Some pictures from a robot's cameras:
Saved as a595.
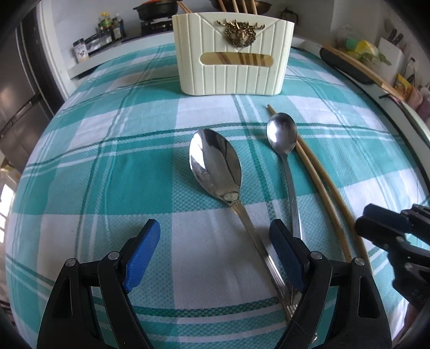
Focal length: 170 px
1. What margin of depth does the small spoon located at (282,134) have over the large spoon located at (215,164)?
roughly 2.3cm
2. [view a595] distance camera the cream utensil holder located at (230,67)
roughly 18.5cm
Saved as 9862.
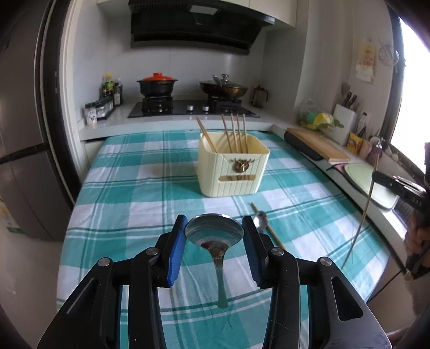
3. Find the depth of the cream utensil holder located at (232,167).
roughly 37.8cm
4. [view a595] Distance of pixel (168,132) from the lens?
roughly 17.9cm
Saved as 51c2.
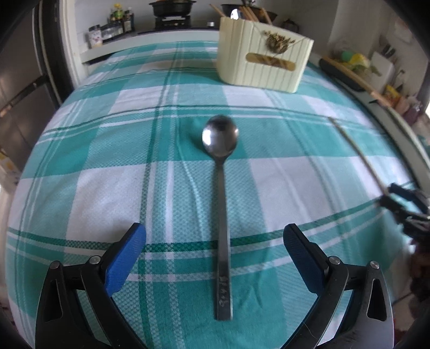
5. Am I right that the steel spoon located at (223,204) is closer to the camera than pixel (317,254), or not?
no
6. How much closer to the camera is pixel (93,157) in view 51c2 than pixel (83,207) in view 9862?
17.2cm
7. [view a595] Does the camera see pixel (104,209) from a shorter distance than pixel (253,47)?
yes
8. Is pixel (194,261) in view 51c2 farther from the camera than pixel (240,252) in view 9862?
no
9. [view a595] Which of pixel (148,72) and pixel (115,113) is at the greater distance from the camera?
pixel (148,72)
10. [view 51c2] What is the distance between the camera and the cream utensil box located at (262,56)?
roughly 21.4cm
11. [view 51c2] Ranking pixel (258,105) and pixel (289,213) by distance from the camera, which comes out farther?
pixel (258,105)
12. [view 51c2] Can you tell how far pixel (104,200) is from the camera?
roughly 12.4cm
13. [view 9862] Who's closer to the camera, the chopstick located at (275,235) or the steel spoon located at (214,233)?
the steel spoon
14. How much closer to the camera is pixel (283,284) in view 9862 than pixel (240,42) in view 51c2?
14.4cm
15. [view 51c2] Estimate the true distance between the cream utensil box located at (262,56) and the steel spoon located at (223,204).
roughly 24.9cm
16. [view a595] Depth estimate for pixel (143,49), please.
roughly 44.2cm
